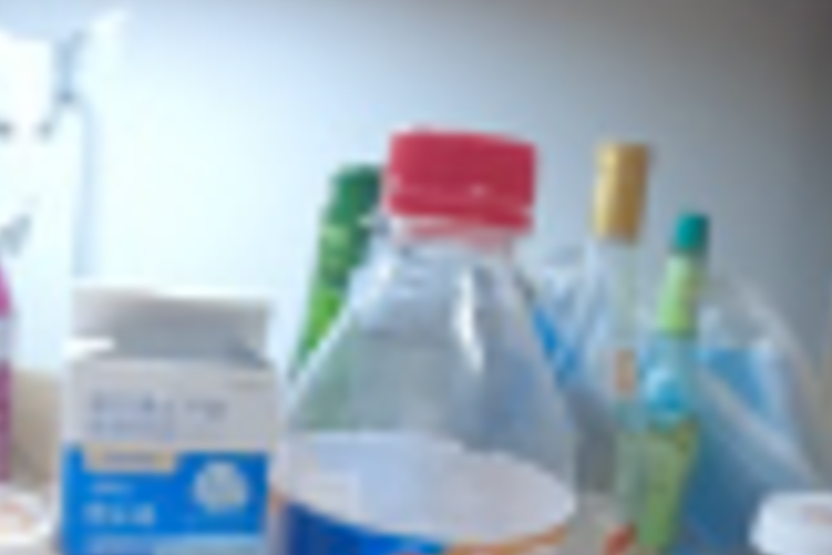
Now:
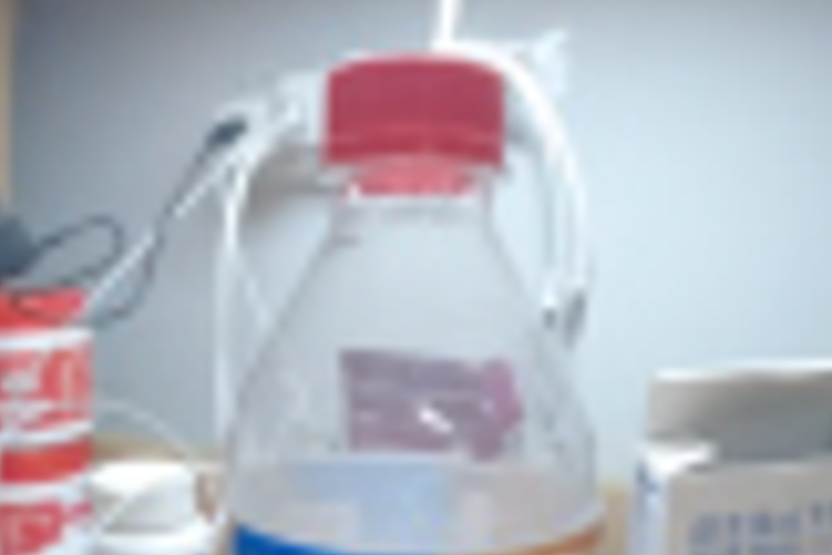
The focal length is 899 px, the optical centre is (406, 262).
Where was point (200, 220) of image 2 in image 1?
out of view
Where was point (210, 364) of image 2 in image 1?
out of view
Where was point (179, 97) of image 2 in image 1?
out of view
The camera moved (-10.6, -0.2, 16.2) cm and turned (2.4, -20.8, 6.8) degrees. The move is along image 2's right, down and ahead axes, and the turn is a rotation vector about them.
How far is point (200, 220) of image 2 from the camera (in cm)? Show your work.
Match in image 1: out of view, so can't triangulate
Depth by eye ≈ 66.3 cm
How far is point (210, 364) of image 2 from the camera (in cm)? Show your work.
Match in image 1: out of view, so can't triangulate
Depth by eye ≈ 66.7 cm
